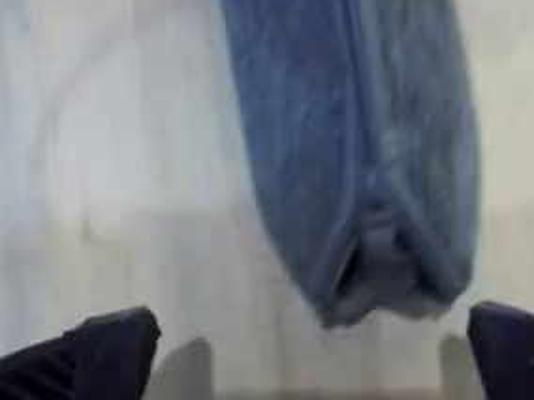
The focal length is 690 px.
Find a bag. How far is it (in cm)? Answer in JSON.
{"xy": [356, 119], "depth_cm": 21.0}
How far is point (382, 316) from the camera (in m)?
0.288
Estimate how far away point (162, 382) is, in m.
0.287
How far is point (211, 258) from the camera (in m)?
0.291
